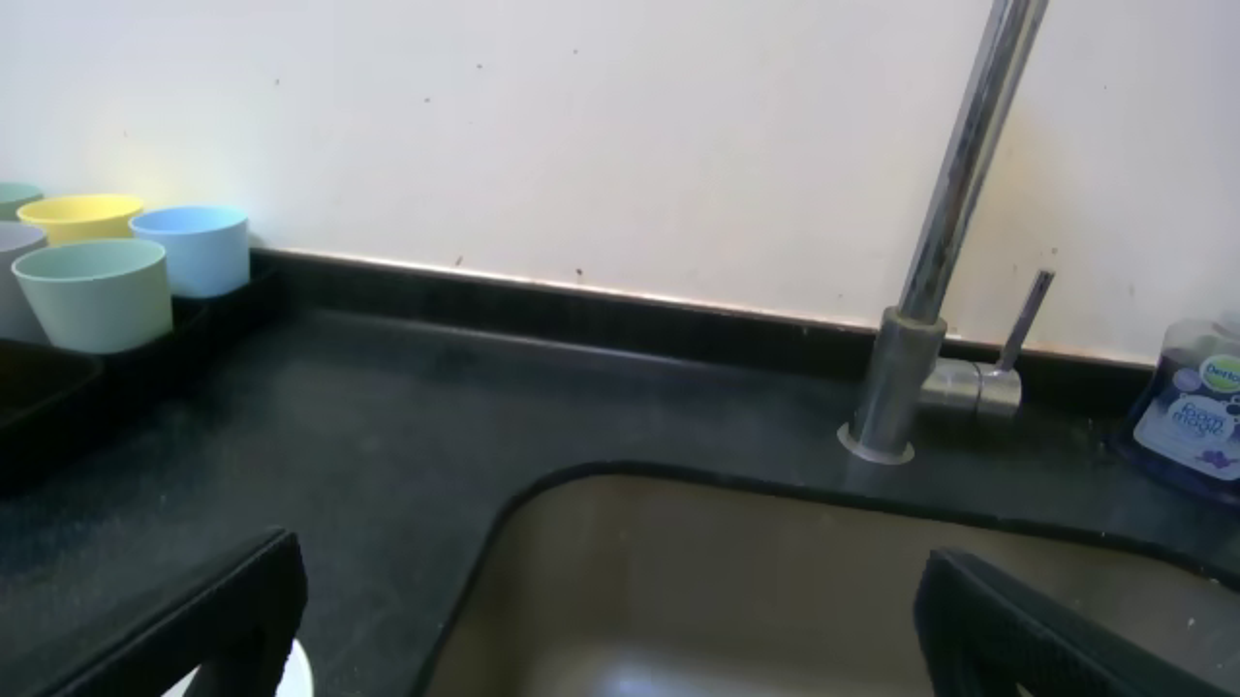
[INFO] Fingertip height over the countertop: 0.168 metres
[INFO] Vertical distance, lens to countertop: 0.241 metres
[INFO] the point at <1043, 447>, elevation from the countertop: 0.000 metres
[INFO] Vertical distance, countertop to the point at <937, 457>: 0.000 metres
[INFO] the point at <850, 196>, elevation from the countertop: 0.141 metres
